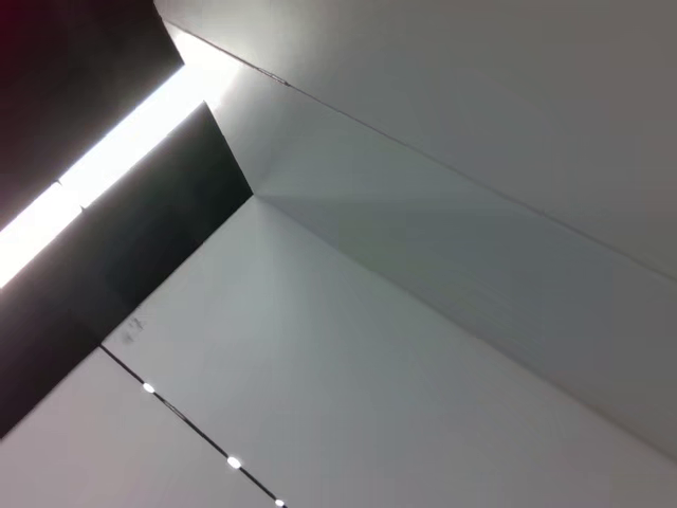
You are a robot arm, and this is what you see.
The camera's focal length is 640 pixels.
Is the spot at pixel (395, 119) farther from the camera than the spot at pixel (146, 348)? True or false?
False.
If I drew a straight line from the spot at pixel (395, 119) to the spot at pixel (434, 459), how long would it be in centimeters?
47.5
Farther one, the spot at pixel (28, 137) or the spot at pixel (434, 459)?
spot at pixel (28, 137)
